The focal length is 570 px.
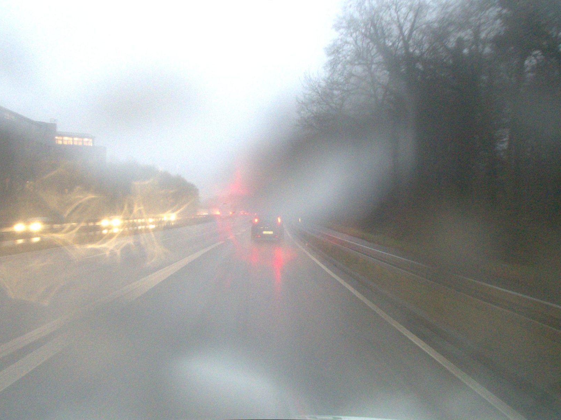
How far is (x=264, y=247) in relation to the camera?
27230mm

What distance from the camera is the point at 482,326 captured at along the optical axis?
7.16 meters

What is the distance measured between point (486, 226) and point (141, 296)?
1413cm

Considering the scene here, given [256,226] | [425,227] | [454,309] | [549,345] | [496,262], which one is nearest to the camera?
[549,345]

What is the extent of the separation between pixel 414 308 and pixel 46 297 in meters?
6.41

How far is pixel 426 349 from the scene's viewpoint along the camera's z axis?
6.61m

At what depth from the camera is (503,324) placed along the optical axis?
7.04m

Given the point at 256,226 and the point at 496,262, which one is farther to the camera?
the point at 256,226

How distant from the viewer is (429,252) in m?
22.4

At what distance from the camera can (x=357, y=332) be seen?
23.7ft

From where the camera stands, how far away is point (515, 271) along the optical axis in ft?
50.1

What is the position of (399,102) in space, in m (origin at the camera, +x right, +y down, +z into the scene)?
(9.51, -8.19, 45.46)

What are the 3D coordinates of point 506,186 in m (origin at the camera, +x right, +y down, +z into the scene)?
(7.32, -0.74, 18.49)

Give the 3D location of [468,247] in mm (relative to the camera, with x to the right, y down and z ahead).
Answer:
(7601, 1464, 23017)

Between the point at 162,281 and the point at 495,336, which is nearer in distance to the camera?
the point at 495,336

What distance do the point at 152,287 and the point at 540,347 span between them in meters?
7.27

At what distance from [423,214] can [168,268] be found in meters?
21.2

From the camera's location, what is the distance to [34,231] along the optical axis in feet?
166

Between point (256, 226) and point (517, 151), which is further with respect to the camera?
point (256, 226)

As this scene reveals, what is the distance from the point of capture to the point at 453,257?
19912 millimetres

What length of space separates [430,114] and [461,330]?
15.4 meters

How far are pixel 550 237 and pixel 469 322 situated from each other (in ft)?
35.7

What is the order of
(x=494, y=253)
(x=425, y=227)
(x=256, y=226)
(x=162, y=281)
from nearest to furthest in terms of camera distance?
(x=162, y=281) < (x=494, y=253) < (x=256, y=226) < (x=425, y=227)
